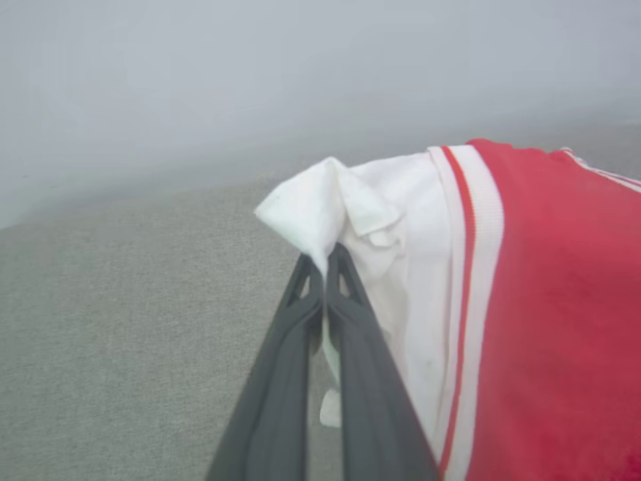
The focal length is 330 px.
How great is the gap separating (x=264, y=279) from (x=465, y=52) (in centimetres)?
38.9

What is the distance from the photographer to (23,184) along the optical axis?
48.5 cm

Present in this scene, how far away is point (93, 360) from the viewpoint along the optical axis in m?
0.254

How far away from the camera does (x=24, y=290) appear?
0.972ft

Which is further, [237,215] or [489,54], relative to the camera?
[489,54]

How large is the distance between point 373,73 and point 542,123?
13.11 inches

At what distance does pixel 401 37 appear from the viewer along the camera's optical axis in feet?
1.249

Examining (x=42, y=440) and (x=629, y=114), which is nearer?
(x=42, y=440)

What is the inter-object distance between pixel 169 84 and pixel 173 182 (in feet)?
0.543

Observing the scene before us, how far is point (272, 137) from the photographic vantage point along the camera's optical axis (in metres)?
0.478

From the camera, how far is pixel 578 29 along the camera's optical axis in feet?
1.301

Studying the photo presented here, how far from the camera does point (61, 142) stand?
437mm

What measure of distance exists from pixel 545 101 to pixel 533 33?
0.444 feet

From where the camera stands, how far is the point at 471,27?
1.246ft

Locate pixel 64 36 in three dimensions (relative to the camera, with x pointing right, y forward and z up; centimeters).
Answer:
(-26.9, 33.4, 21.4)

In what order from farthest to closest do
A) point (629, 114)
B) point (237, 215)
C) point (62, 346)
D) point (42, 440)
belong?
1. point (629, 114)
2. point (237, 215)
3. point (62, 346)
4. point (42, 440)

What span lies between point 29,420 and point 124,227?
0.571 feet

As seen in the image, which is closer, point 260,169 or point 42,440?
point 42,440

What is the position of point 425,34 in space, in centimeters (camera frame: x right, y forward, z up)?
(12.8, 38.2, 25.4)

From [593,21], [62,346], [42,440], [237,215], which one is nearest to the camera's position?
[42,440]

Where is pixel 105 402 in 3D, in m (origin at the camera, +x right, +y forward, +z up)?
(-0.154, 0.237, -0.116)

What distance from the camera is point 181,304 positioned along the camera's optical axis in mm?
276

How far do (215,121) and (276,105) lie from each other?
0.086 metres
